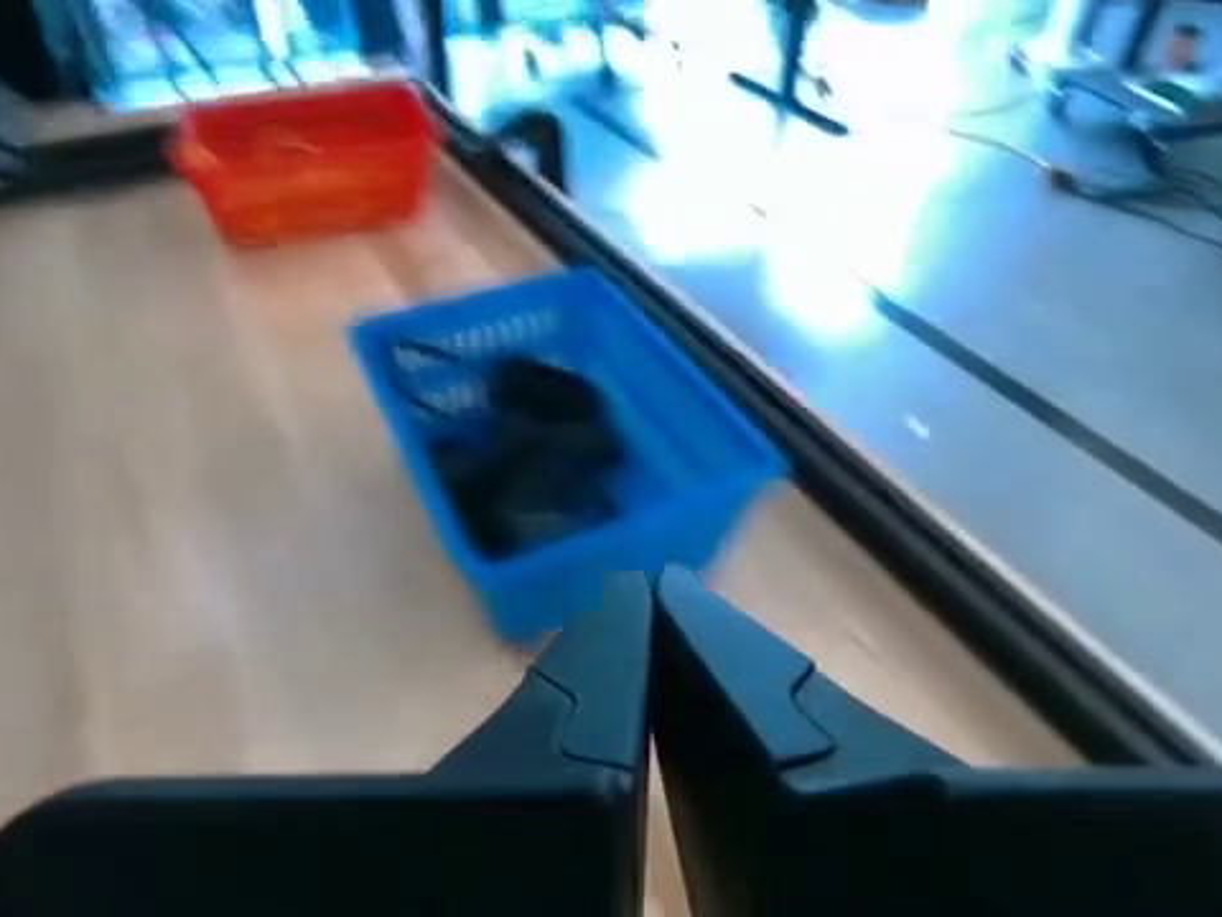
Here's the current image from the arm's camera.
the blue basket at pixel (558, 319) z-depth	37.3 cm
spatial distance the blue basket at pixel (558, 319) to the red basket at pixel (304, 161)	21.6 cm
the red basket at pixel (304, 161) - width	14.2 cm
